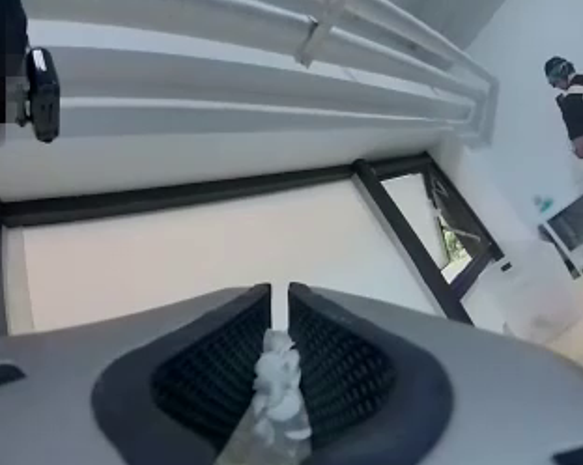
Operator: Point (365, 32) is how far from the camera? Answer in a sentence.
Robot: The image puts point (365, 32) at a depth of 1.52 meters.
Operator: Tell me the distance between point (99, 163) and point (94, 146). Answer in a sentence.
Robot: Point (94, 146) lies at a distance from point (99, 163) of about 0.08 meters.
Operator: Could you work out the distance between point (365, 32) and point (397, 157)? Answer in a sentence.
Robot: A straight line from point (365, 32) to point (397, 157) would be 0.88 meters long.
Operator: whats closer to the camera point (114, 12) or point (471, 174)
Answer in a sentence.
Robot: Out of point (114, 12) and point (471, 174), closest to the camera is point (114, 12).
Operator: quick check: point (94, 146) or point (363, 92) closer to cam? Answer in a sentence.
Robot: Measured from the camera, the closer of point (94, 146) and point (363, 92) is point (94, 146).
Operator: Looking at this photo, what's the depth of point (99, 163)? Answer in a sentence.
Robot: Point (99, 163) sits 0.69 meters from the camera.
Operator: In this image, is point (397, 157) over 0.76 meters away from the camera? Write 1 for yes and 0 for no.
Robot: 1
